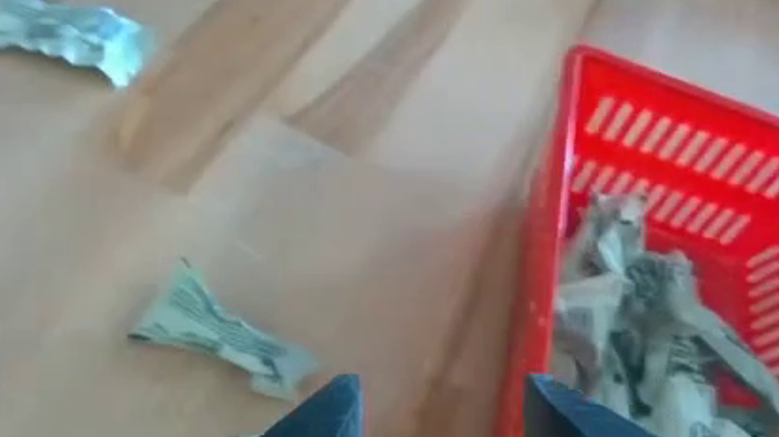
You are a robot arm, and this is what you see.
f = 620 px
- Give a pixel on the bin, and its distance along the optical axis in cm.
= (x=738, y=249), 23.9 centimeters
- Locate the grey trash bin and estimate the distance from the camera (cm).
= can't see any grey trash bin
